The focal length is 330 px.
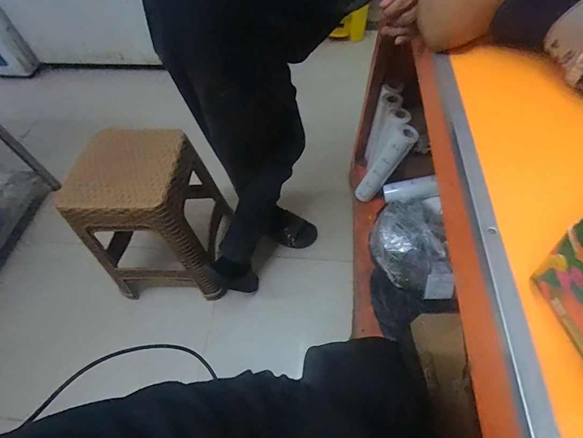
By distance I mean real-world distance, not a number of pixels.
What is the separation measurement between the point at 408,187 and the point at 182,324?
3.057 feet

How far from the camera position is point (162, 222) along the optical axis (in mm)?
880

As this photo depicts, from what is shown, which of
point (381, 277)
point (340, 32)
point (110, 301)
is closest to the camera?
point (381, 277)

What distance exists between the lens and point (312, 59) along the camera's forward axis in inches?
85.95

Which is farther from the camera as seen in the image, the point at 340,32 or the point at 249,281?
the point at 340,32

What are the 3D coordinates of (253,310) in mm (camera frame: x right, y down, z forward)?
(-144, 346, 1236)

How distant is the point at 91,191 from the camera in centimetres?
83.2

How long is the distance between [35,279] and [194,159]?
2.631 feet

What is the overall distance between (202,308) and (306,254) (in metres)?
0.444

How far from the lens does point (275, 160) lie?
0.939 meters

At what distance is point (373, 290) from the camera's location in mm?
1008

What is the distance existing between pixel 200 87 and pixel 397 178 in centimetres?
68.3

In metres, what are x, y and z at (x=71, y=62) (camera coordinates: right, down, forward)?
(-1.466, -1.043, 2.167)

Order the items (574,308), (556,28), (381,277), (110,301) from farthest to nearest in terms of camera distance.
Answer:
(110,301) > (381,277) > (556,28) > (574,308)

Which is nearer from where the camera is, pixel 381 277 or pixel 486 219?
pixel 486 219

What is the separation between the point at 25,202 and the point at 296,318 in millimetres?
1228

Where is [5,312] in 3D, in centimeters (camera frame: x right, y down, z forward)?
(-107.5, 35.1, 122.5)

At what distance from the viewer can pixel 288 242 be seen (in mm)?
1277

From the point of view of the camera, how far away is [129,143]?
0.944 meters

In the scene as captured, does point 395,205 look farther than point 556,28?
Yes

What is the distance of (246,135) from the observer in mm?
886

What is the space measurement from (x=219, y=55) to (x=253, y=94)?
140 mm

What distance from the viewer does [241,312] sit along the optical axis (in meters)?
1.222
